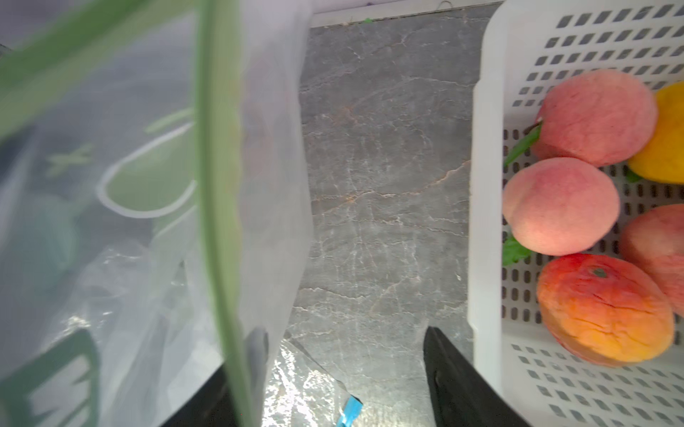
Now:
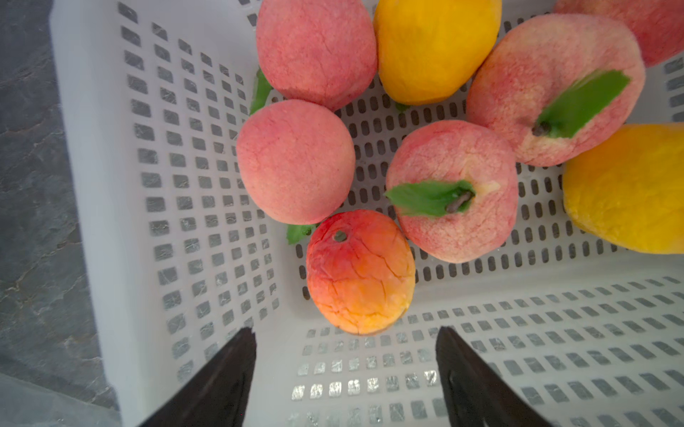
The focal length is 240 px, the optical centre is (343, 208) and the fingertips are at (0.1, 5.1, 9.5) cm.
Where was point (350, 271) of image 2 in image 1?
[637, 304]
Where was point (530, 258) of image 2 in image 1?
out of view
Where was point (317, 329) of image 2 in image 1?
[521, 346]
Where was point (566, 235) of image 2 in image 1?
out of view
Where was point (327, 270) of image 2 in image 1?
[604, 296]
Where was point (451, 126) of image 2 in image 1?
out of view
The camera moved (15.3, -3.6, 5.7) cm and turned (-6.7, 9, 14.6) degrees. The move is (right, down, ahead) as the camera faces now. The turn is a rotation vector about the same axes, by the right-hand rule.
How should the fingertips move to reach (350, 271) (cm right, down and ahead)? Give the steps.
Match in image 1: (637, 304)
Lens distortion: small
Without the rotation = (637, 304) rotated by (6.7, -9, -14.6) degrees = (562, 202)
Parallax in x = 562 - 350 = 212 px
Pixels from centre = 562 - 343 = 219 px
Depth = (focal length * move right - pixels from centre * move ahead) / parallax = (240 * 15.3 - 219 * 5.7) / 212 = (3672 - 1248.3) / 212 = 2423.7 / 212 = 11.4 cm
Right of the camera ~ 0.4 cm
Down from the camera ~ 2.8 cm
From the fingertips = (right, down, depth) - fingertips = (0.4, 2.8, 11.4) - (0.1, 5.1, 9.5) = (0.3, -2.3, 1.9) cm
Would closing now pinch that exact spot? no
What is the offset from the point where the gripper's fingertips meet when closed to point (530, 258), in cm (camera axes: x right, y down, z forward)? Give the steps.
Match in image 1: out of view, so can't triangulate
Estimated depth ~ 17.8 cm
Right of the camera ~ 13.9 cm
Down from the camera ~ 3.5 cm
From the fingertips = (right, down, depth) - fingertips = (13.9, 3.5, 17.8) - (0.1, 5.1, 9.5) = (13.8, -1.6, 8.3) cm
Would closing now pinch that exact spot? no
